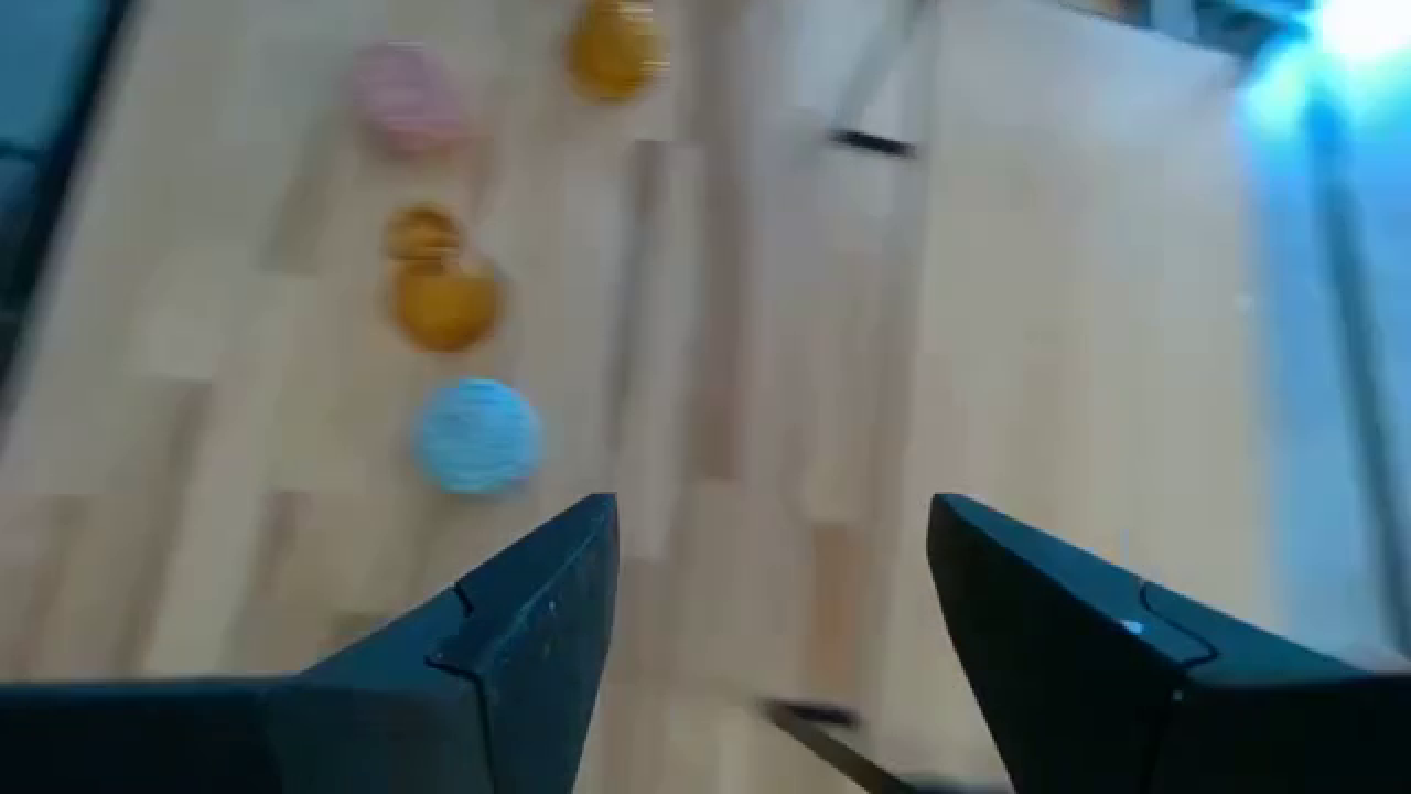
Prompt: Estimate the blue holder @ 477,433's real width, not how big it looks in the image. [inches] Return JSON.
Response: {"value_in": 2.6}

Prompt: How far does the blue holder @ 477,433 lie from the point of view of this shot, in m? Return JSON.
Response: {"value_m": 0.382}

